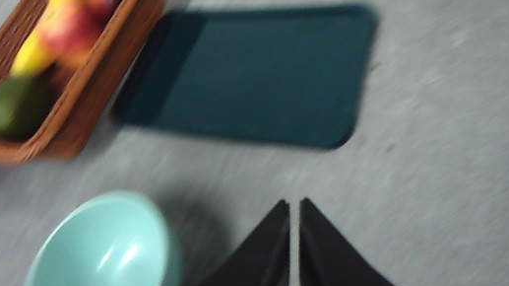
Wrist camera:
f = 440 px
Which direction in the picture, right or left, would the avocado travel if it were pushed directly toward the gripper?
right
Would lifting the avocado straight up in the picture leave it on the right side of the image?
no
